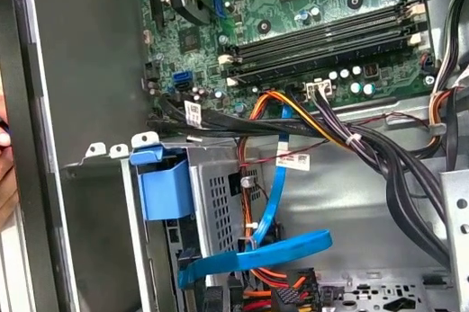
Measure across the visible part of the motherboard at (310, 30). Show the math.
Physical size ≈ 24.7 cm
Endpoints: (144, 30), (428, 30)
Apparent size = 428 − 144 = 284 px
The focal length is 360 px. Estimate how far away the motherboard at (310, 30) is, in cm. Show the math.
Depth = focal length × physical size / apparent size = 360 × 24.7 / 284 = 31.3 cm
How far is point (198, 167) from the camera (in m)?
0.205
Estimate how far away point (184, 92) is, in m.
0.340
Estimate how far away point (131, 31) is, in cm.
33.6
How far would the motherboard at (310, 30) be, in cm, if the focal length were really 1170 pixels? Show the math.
Depth = focal length × physical size / apparent size = 1170 × 24.7 / 284 = 101.8 cm
